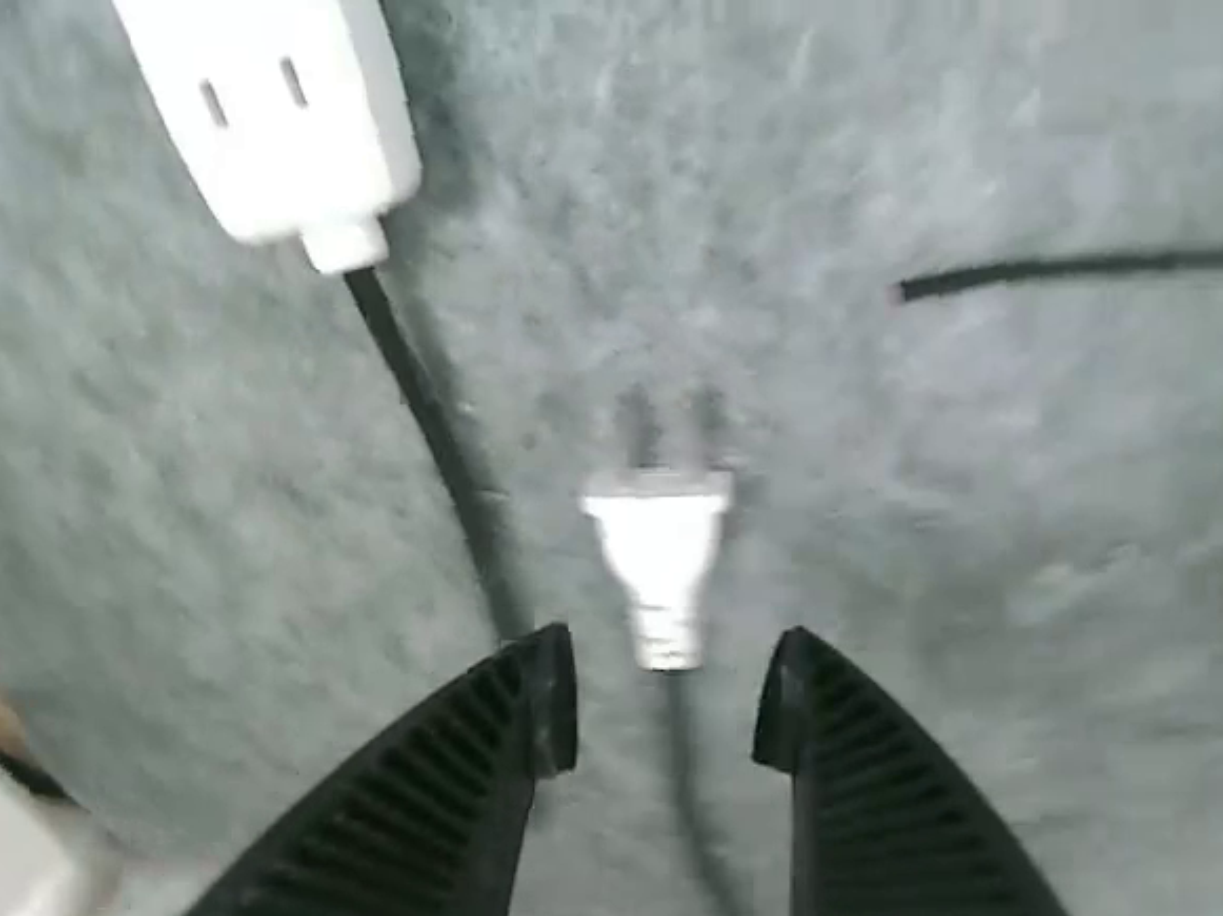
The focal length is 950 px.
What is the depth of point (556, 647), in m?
0.120
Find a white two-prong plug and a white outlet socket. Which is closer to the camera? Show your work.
White two-prong plug: pixel (659, 542), depth ≈ 17.0 cm
White outlet socket: pixel (276, 106), depth ≈ 13.1 cm
Compare the depths: 13.1 < 17.0
Answer: white outlet socket
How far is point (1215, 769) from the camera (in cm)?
19.6
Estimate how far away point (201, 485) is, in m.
0.179
